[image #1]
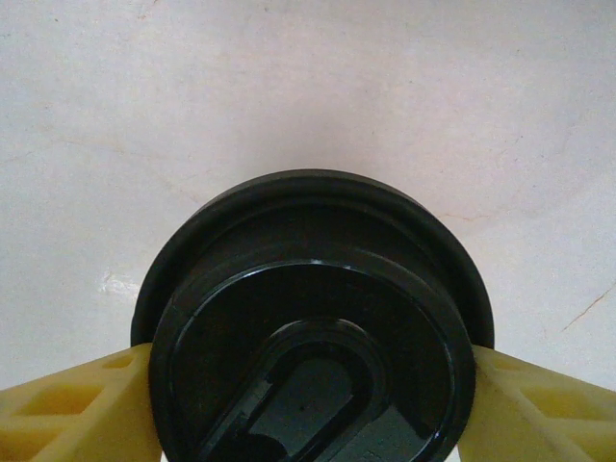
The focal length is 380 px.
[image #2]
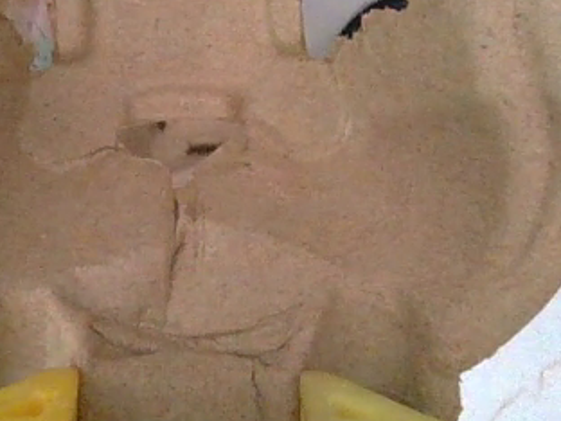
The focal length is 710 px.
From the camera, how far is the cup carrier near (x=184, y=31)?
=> 4.4 inches
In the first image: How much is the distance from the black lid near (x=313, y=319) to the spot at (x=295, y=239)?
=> 0.7 inches
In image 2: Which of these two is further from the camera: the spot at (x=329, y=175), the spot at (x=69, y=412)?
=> the spot at (x=329, y=175)
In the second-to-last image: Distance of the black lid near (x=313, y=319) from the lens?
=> 3.0 inches
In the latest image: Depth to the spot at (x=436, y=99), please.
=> 3.7 inches
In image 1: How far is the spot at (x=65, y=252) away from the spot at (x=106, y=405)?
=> 6.6 inches
